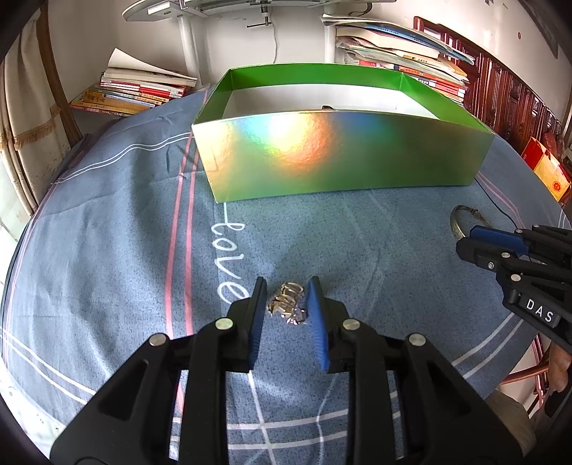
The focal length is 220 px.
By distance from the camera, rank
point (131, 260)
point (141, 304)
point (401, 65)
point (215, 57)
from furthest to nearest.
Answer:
point (215, 57), point (401, 65), point (131, 260), point (141, 304)

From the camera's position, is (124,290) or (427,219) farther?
(427,219)

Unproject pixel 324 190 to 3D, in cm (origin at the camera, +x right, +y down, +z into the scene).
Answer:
(3.2, -3.0, 17.7)

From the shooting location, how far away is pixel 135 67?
0.276 meters

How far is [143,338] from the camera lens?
0.351 feet

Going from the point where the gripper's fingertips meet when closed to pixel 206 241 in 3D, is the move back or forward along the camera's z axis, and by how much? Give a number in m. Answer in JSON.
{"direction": "forward", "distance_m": 0.024}

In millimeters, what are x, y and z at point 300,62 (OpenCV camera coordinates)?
(40, -460, 486)

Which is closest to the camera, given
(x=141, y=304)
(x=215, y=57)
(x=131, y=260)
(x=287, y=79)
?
(x=141, y=304)

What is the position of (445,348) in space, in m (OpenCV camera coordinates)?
(0.101, 0.077, 0.095)

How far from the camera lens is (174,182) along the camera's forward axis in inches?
7.92

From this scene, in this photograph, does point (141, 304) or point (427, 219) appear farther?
point (427, 219)

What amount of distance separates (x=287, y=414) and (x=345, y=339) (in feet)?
0.198

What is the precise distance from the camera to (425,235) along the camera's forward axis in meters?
0.150

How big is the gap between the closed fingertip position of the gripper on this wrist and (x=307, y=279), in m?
0.015

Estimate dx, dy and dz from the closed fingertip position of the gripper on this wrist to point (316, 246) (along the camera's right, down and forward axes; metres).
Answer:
(0.021, -0.021, 0.019)

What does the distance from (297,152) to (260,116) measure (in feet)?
0.122

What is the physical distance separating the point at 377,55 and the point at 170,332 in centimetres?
51.2

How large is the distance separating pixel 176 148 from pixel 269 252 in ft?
0.655

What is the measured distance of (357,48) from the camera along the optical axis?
314 millimetres

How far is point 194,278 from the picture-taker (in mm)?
135

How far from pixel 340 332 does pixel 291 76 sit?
314 millimetres

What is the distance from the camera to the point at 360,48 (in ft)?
1.020

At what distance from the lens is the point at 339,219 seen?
16.3 cm

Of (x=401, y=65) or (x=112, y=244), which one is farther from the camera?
(x=401, y=65)

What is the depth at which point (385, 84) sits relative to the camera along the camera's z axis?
0.885 feet

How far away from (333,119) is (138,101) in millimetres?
458

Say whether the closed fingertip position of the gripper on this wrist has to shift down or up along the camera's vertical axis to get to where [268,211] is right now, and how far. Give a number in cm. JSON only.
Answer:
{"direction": "up", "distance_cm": 4.7}
